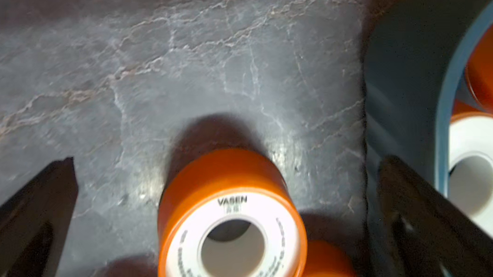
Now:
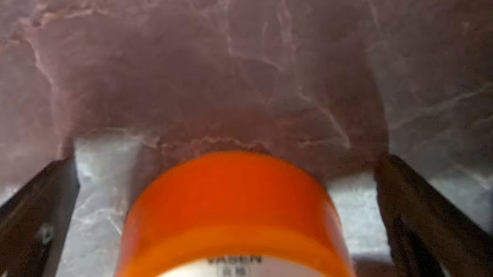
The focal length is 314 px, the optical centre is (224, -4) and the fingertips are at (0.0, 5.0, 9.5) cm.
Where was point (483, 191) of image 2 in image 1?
[361, 163]
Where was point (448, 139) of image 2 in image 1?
[341, 134]
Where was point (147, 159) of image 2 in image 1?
[176, 157]
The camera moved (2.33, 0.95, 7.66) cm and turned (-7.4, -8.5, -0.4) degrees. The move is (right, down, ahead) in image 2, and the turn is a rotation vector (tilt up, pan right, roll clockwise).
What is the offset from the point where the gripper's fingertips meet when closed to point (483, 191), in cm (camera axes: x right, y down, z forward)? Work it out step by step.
Same point in image 1: (361, 163)
Lens distortion: small
Corrected for the turn = (361, 163) rotated by (7.4, 8.5, 0.4) degrees = (409, 126)
Parallax in x = 409 - 483 = -74 px
Pixels from centre = 409 - 224 = 185 px
Depth = (focal length · move right - pixels from centre · move ahead) / parallax = (314 · 2.33 - 185 · 7.66) / (-74) = (731.62 - 1417.1) / (-74) = -685.48 / (-74) = 9.3 cm
Right of the camera ≈ 7.7 cm
Down from the camera ≈ 5.4 cm
Offset = (right, down, depth) - fingertips = (7.7, 5.4, 9.3) - (0.0, 5.0, 9.5) = (7.7, 0.4, -0.2) cm
Would closing now pinch that exact spot? no
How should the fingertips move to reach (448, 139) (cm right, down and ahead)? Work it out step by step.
Same point in image 1: (341, 134)
Lens distortion: small
Corrected for the turn = (341, 134) rotated by (7.4, 8.5, 0.4) degrees = (389, 96)
Parallax in x = 389 - 448 = -59 px
Pixels from centre = 389 - 224 = 165 px
Depth = (focal length · move right - pixels from centre · move ahead) / parallax = (314 · 2.33 - 165 · 7.66) / (-59) = (731.62 - 1263.9) / (-59) = -532.28 / (-59) = 9.0 cm
Right of the camera ≈ 6.4 cm
Down from the camera ≈ 3.9 cm
Offset = (right, down, depth) - fingertips = (6.4, 3.9, 9.0) - (0.0, 5.0, 9.5) = (6.4, -1.1, -0.5) cm
Would closing now pinch that exact spot? no
